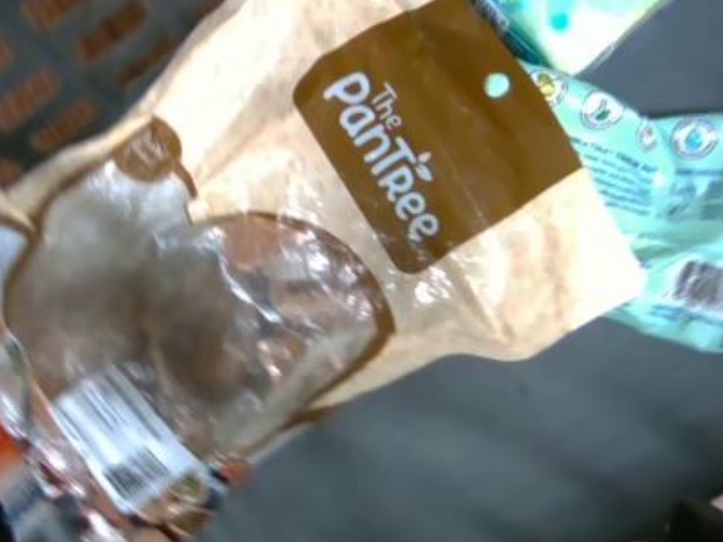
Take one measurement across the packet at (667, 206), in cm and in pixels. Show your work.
Actual size ≈ 6.9 cm
Edges: (647, 332), (683, 116)
Size in the image = sqrt((683 - 647)^2 + (332 - 116)^2) = 219 px
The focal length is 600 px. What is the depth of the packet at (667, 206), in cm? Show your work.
Distance from the camera = focal length * actual size / size in the image = 600 * 6.9 / 219 = 18.9 cm
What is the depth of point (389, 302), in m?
0.19
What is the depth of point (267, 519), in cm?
24.2
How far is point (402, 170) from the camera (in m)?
0.18
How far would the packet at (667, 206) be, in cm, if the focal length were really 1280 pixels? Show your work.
Distance from the camera = focal length * actual size / size in the image = 1280 * 6.9 / 219 = 40.3 cm
